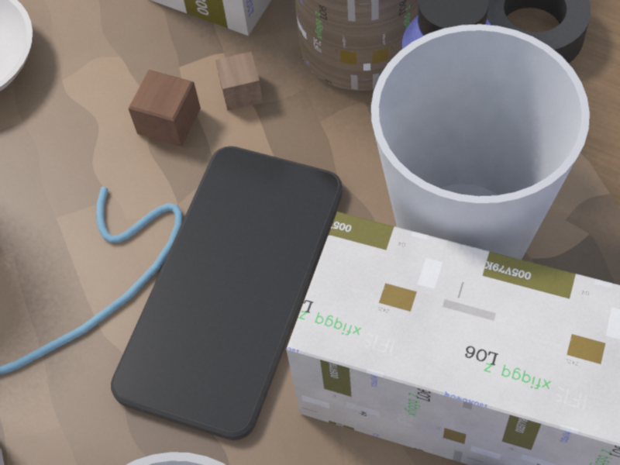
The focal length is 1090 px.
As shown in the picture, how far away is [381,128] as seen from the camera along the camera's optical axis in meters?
0.438

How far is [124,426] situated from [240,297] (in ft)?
0.255

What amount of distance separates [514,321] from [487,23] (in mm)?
144

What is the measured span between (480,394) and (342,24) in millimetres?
200

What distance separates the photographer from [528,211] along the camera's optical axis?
1.405ft

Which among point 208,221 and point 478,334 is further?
point 208,221

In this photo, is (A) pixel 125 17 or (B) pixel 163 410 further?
(A) pixel 125 17

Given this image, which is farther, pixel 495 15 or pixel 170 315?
pixel 495 15

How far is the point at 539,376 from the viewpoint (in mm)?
407

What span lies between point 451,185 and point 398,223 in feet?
0.201

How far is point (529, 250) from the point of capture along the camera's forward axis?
516 millimetres

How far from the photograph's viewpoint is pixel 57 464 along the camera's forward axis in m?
0.480

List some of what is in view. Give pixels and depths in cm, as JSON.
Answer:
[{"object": "cup", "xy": [477, 135], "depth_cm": 50.1}, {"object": "block", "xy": [164, 108], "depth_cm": 53.8}]

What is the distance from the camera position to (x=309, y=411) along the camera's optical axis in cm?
47.6

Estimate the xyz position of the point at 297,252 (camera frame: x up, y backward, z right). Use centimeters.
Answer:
(-0.9, -51.4, -0.6)

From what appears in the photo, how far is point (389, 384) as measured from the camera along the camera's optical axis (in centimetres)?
41.5

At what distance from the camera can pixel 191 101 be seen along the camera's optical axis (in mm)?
549

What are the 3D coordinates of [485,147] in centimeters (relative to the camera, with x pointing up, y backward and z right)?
(3.9, -50.6, 8.1)
